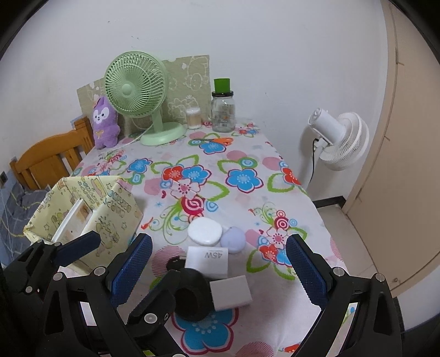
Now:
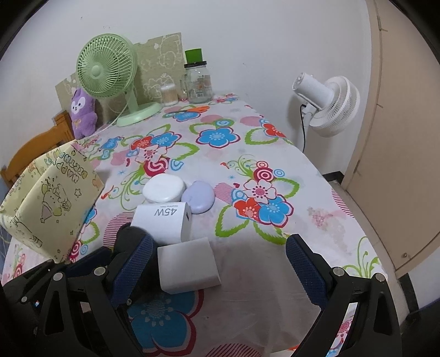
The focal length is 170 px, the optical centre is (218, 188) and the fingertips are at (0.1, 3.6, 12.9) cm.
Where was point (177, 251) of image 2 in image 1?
[224, 285]
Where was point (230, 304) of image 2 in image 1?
[257, 317]
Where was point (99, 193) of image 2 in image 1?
[138, 222]
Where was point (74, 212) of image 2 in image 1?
[121, 243]
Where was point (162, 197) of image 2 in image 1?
[205, 240]
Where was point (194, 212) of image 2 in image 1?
[230, 253]
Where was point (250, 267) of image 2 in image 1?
[270, 294]
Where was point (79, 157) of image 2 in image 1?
[124, 194]
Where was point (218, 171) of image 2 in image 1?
[247, 217]
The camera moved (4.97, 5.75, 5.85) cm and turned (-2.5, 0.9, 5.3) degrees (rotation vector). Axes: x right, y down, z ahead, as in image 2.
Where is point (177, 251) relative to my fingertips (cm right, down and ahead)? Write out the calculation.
Match in image 1: (224, 285)
Lens distortion: too large to triangulate
Estimated depth ≈ 12.9 cm
Right of the camera ≈ -3.3 cm
Down from the camera ≈ 5.2 cm
From the fingertips = (right, down, depth) - fingertips = (-3.3, 5.2, 12.9) - (0.1, 3.6, 12.9) = (-3.4, 1.6, 0.0) cm
Between the fingers? maybe
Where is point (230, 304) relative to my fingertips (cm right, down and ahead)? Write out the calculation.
Match in image 1: (257, 317)
Lens distortion: too large to triangulate
Estimated depth ≈ 11.3 cm
Right of the camera ≈ 1.0 cm
Down from the camera ≈ 9.5 cm
From the fingertips = (right, down, depth) - fingertips = (1.0, 9.5, 11.3) - (0.1, 3.6, 12.9) = (0.9, 5.9, -1.6) cm
Between the fingers? no
